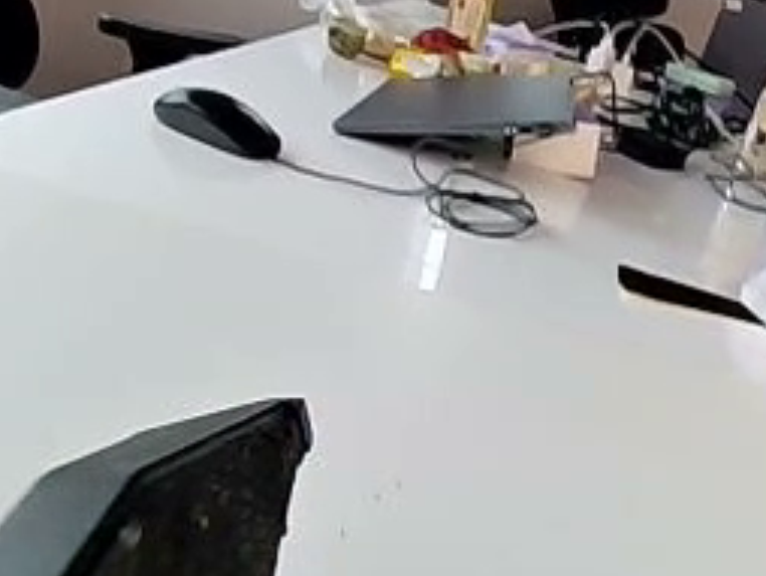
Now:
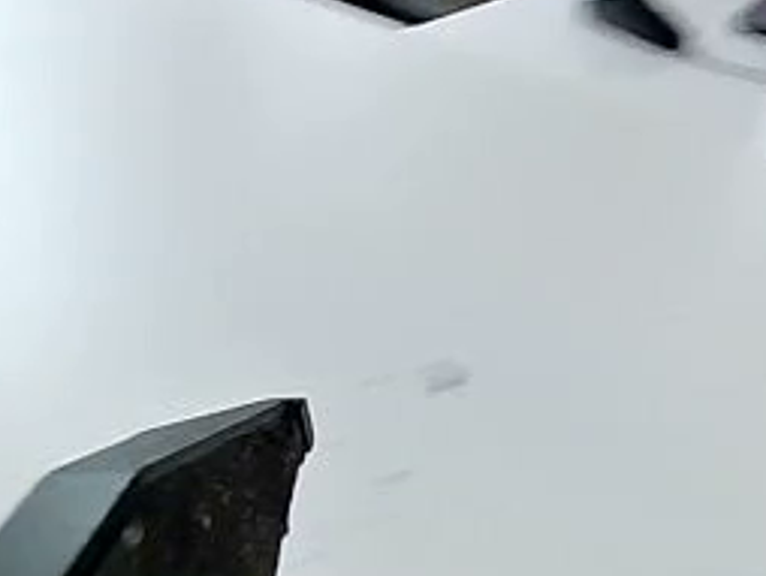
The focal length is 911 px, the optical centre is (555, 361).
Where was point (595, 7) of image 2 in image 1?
[180, 109]
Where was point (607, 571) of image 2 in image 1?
out of view
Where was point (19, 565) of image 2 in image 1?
on the gripper
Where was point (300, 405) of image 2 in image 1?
on the gripper
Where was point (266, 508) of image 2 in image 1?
on the gripper
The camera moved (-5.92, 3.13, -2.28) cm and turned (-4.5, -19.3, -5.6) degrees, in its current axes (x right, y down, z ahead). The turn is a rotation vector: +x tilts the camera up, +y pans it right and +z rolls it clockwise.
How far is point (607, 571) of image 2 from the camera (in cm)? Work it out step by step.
Same point in image 1: out of view, so can't triangulate
Depth by eye ≈ 27.1 cm
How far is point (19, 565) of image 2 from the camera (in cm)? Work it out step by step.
Same point in image 1: it moves with the camera, so can't triangulate
Depth by eye ≈ 6.3 cm
